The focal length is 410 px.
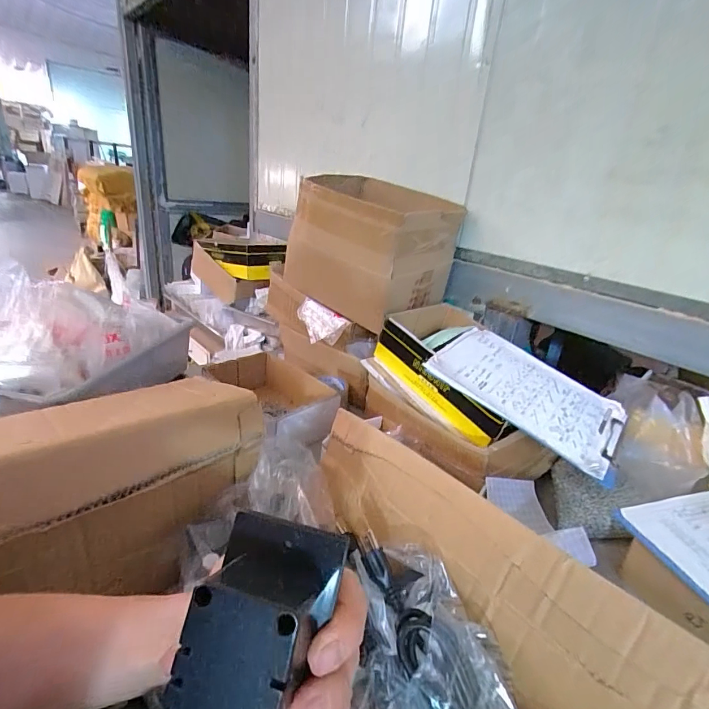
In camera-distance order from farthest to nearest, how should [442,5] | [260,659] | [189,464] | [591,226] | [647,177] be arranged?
[442,5]
[591,226]
[647,177]
[189,464]
[260,659]

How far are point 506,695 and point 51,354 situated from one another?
68.3 centimetres

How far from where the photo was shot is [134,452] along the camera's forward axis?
1.371ft

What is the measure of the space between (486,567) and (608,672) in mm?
120

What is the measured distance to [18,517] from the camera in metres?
0.36

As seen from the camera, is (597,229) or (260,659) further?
(597,229)

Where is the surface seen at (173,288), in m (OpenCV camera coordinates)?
(-0.703, -0.259, 1.586)

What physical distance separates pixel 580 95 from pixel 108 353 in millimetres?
956

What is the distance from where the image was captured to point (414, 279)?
2.745ft

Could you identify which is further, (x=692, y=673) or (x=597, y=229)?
(x=597, y=229)

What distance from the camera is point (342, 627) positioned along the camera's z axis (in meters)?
0.17

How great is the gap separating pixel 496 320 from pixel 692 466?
42.5cm

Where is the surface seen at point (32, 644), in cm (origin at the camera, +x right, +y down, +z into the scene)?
(-20.6, 18.6, 26.0)

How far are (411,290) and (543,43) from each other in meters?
0.52

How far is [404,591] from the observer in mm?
412

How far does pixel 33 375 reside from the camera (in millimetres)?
572

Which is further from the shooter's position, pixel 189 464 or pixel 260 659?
pixel 189 464

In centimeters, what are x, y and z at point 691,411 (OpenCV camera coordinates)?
(56.5, 9.6, 68.3)

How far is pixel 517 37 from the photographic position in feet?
2.61

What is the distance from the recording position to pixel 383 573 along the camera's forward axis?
1.345 feet

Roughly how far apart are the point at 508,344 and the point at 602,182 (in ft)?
1.08

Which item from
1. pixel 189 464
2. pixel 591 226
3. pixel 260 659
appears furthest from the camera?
pixel 591 226

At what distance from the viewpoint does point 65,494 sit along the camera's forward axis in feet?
1.26
